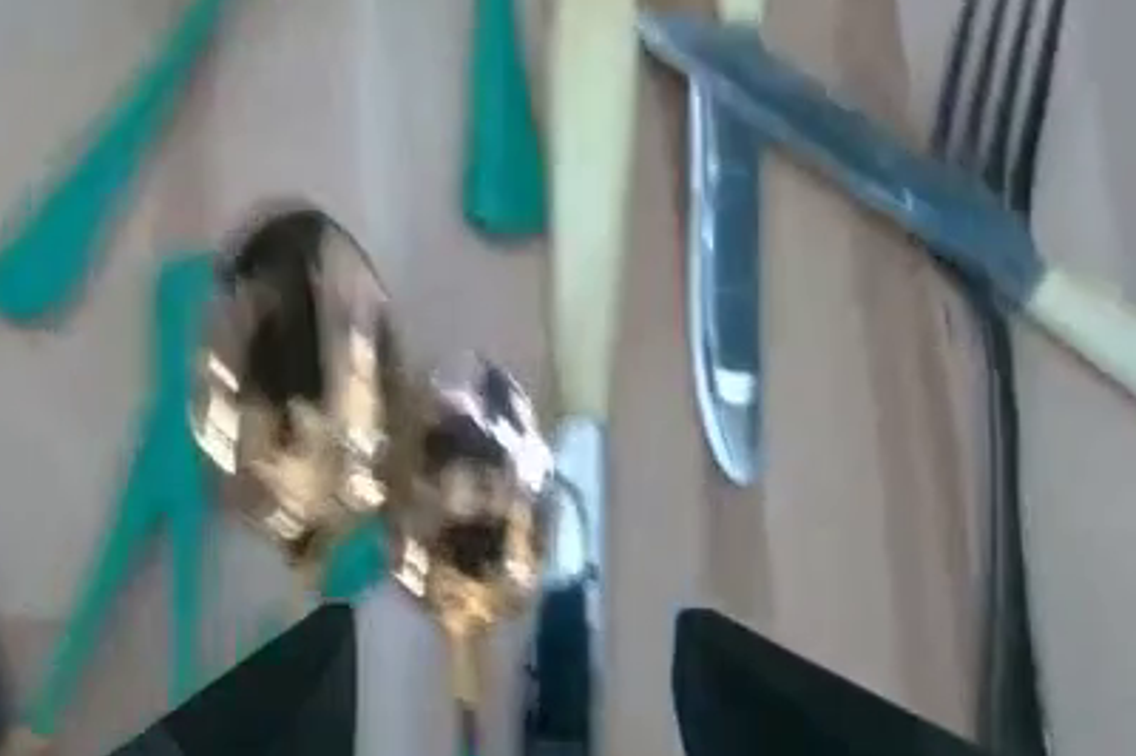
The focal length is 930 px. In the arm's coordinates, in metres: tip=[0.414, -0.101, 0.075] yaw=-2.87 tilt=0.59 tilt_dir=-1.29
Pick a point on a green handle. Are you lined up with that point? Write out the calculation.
Green handle: pixel (506, 177)
Spot straight below the gripper: (489, 672)
Gap right in the picture ≈ 0.005 m
Gap up in the picture ≈ 0.107 m
Picture right, in the arm's axes = (cos(yaw), sin(yaw)) = (cos(-2.87), sin(-2.87)) = (-0.963, -0.268)
Picture up, in the arm's axes = (-sin(yaw), cos(yaw)) = (0.268, -0.963)
Move = gap right × picture right + gap up × picture up = 0.005 × (-0.963, -0.268) + 0.107 × (0.268, -0.963) = (0.024, -0.104) m
New position = tip + move = (0.414, -0.101) + (0.024, -0.104) = (0.438, -0.205) m
Length of the move = √(0.024² + (-0.104)²) = 0.107 m
Lined up (within 0.02 m)? 0.107 ≥ 0.02, so no
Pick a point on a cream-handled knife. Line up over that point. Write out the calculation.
Cream-handled knife: pixel (594, 58)
Spot straight below the gripper: (489, 672)
Gap right in the picture ≈ 0.024 m
Gap up in the picture ≈ 0.135 m
Picture right, in the arm's axes = (cos(yaw), sin(yaw)) = (cos(-2.87), sin(-2.87)) = (-0.963, -0.268)
Picture up, in the arm's axes = (-sin(yaw), cos(yaw)) = (0.268, -0.963)
Move = gap right × picture right + gap up × picture up = 0.024 × (-0.963, -0.268) + 0.135 × (0.268, -0.963) = (0.013, -0.136) m
New position = tip + move = (0.414, -0.101) + (0.013, -0.136) = (0.427, -0.237) m
Length of the move = √(0.013² + (-0.136)²) = 0.137 m
Lined up before moving (within 0.02 m)? 0.137 ≥ 0.02, so no
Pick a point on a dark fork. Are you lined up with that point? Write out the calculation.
Dark fork: pixel (992, 143)
Spot straight below the gripper: (489, 672)
Gap right in the picture ≈ 0.115 m
Gap up in the picture ≈ 0.118 m
Picture right, in the arm's axes = (cos(yaw), sin(yaw)) = (cos(-2.87), sin(-2.87)) = (-0.963, -0.268)
Picture up, in the arm's axes = (-sin(yaw), cos(yaw)) = (0.268, -0.963)
Move = gap right × picture right + gap up × picture up = 0.115 × (-0.963, -0.268) + 0.118 × (0.268, -0.963) = (-0.079, -0.144) m
New position = tip + move = (0.414, -0.101) + (-0.079, -0.144) = (0.335, -0.245) m
Length of the move = √((-0.079)² + (-0.144)²) = 0.164 m
Lined up (within 0.02 m)? 0.164 ≥ 0.02, so no
